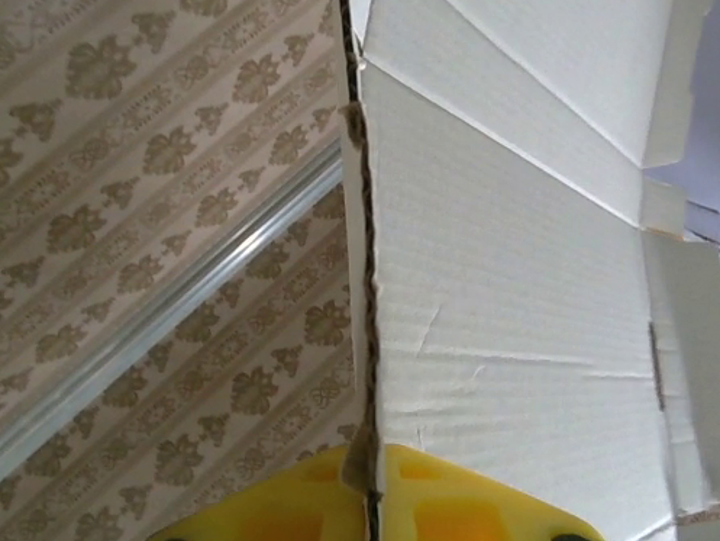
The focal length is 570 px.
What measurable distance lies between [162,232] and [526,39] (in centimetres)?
64.6

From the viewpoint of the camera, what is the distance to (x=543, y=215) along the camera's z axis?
18.6 cm

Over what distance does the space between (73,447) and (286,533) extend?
84.8 cm

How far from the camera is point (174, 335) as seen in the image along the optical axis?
32.64 inches

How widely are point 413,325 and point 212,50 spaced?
1.806 ft

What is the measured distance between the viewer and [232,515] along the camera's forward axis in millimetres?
70

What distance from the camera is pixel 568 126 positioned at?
201 mm

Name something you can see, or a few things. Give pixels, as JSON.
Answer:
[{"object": "pale panel", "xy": [504, 274]}]

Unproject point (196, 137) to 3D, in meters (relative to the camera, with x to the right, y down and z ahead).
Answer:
(-0.193, -0.158, 0.666)

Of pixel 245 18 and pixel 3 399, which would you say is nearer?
pixel 245 18

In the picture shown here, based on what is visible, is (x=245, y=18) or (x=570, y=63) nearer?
(x=570, y=63)

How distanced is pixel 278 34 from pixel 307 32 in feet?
0.145

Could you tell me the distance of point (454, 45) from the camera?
0.486 ft

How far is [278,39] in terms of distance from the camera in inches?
25.63

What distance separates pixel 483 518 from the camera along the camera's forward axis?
71 millimetres

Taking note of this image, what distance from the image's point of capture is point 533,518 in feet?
0.220

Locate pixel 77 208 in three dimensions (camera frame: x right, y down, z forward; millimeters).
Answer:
(-309, -68, 615)

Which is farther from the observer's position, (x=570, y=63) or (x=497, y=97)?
(x=570, y=63)
